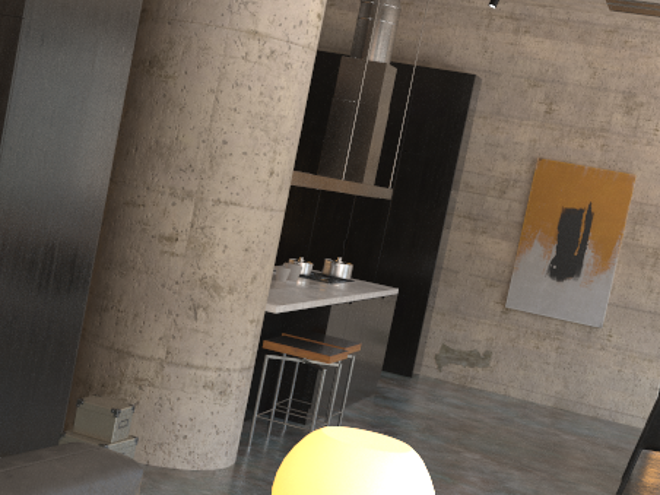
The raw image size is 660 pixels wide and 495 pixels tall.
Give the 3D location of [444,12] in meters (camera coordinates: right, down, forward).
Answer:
(1.13, -2.35, 13.28)

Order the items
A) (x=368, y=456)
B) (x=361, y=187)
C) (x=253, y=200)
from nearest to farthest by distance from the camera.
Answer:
(x=368, y=456), (x=253, y=200), (x=361, y=187)

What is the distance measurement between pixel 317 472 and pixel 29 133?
2099mm

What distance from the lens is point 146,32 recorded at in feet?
24.2

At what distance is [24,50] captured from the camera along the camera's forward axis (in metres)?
4.77

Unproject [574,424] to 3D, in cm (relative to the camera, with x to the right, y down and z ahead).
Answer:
(221, 162, 1217)

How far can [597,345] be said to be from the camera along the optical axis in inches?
508

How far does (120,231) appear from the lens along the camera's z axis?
24.1 feet

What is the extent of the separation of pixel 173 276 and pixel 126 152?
78cm

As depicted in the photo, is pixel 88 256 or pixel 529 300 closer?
pixel 88 256

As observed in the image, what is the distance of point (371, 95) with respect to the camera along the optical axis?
420 inches

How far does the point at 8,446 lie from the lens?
528 centimetres

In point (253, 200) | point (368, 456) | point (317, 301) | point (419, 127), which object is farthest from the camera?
point (419, 127)

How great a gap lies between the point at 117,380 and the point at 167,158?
1.30m

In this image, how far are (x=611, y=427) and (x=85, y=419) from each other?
8.24 m

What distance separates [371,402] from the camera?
1104 centimetres

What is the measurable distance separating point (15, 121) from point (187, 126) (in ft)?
7.97

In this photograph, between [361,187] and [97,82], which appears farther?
[361,187]

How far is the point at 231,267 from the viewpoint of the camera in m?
7.34

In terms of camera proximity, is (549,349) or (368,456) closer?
(368,456)

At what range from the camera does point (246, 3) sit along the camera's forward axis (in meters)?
7.18

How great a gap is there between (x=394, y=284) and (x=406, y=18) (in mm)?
2714

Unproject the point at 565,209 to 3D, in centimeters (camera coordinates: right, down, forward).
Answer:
(226, -36, 1294)
